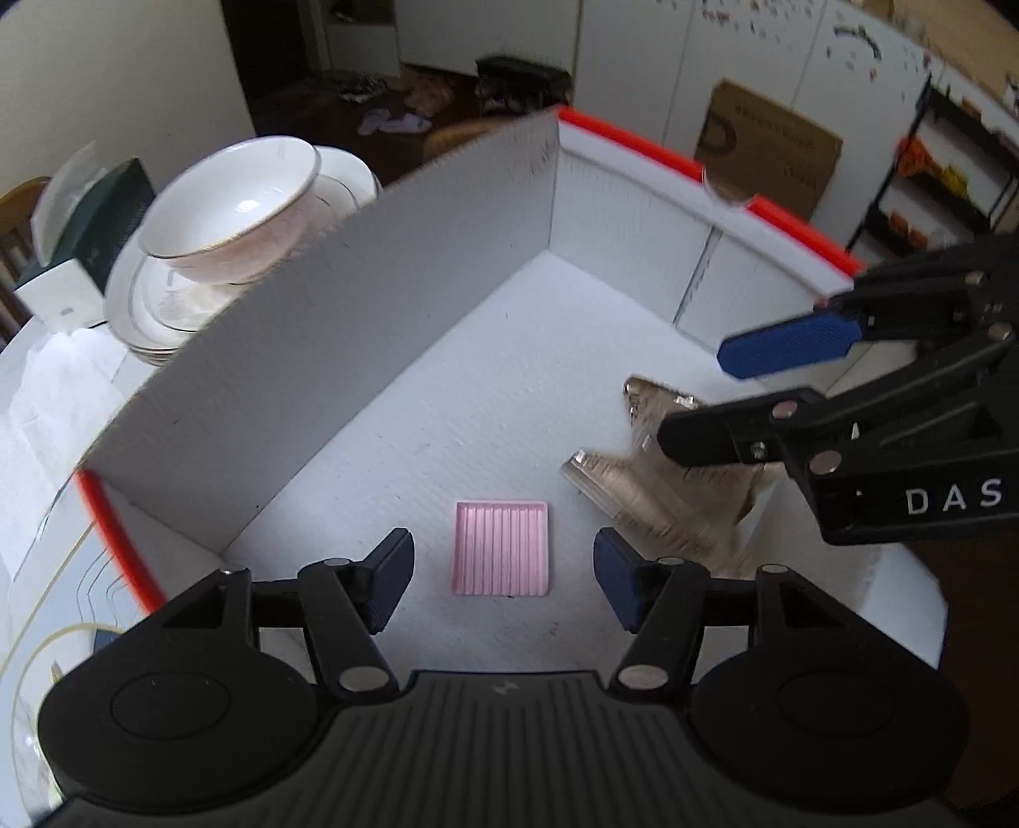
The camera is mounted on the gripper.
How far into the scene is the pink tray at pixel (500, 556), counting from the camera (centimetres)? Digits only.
21.0
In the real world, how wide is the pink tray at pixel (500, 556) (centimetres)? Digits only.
4.2
